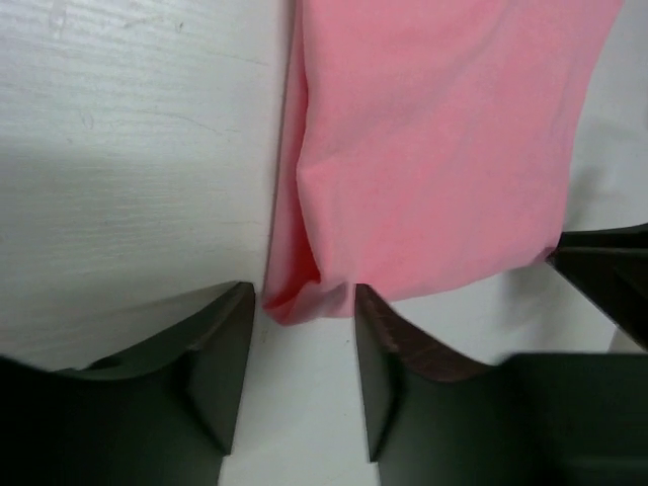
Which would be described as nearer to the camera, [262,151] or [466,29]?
[262,151]

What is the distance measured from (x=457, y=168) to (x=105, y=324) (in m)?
0.17

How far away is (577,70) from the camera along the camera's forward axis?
0.798 feet

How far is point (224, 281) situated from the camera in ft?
0.47

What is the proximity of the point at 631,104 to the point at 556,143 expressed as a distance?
18.2cm

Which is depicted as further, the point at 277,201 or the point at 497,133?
the point at 497,133

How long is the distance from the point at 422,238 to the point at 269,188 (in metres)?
0.09

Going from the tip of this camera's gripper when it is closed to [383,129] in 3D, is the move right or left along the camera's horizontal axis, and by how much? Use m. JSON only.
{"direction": "right", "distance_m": 0.031}

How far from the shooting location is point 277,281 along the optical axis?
0.15 metres

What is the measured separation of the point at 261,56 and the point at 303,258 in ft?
0.24

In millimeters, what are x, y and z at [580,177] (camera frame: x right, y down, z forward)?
(222, -58, 330)

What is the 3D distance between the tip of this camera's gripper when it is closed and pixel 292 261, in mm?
12

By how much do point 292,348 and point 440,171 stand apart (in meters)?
0.11

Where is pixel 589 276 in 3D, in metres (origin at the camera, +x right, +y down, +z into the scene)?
(0.186, 0.020, 0.267)

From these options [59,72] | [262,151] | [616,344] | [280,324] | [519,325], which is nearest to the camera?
[59,72]

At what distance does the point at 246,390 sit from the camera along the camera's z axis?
0.284ft

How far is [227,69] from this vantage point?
4.72 inches

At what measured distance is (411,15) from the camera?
0.15m

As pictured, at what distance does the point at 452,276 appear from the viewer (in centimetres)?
21.6

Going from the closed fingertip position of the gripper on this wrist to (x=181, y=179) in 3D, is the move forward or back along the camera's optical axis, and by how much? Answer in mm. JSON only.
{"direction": "back", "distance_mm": 28}

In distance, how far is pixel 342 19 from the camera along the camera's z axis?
0.13 meters

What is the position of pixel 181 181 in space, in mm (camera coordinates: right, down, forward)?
(-41, -20, 122)

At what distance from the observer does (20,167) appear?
0.316ft

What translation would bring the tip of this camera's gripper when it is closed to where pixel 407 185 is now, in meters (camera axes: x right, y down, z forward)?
(0.046, -0.044, 0.026)

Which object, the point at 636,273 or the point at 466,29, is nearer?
the point at 466,29

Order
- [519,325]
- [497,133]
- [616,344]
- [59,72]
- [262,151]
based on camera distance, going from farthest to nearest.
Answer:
1. [616,344]
2. [519,325]
3. [497,133]
4. [262,151]
5. [59,72]
